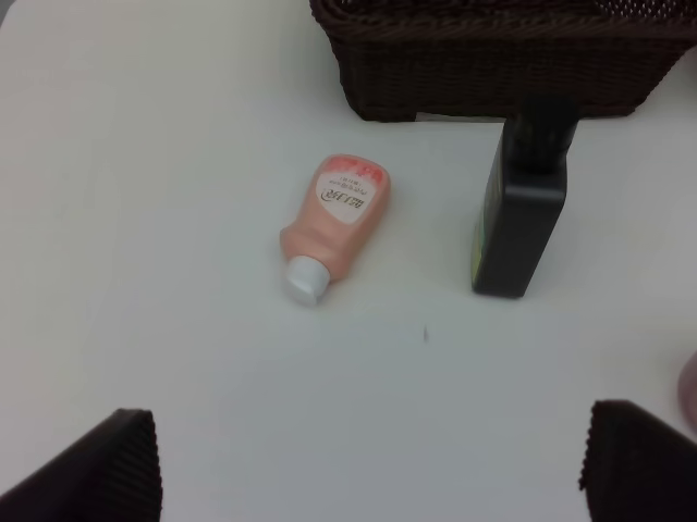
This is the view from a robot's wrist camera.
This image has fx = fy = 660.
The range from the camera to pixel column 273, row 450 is 37 cm.
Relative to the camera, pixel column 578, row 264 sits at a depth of 45 cm.
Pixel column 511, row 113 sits 52 cm from the camera.
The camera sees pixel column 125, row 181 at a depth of 48 cm.
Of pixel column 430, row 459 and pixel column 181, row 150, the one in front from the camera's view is pixel column 430, row 459.
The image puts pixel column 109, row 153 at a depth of 50 cm.
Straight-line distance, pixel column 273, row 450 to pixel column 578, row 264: 24 cm.
